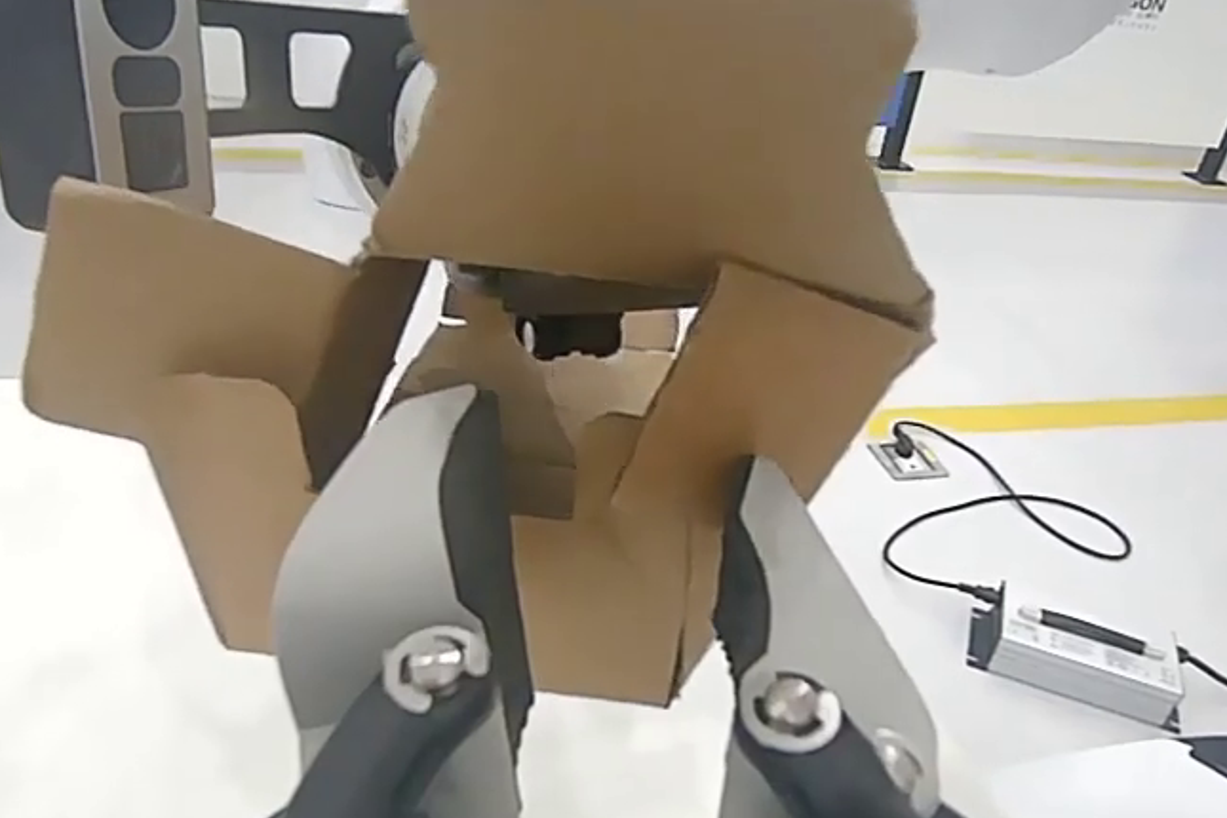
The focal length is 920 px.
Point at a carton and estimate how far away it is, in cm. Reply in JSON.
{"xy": [630, 128], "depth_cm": 10.3}
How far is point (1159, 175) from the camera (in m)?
3.563
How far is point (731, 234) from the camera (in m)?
0.112
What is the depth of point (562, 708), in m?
0.396
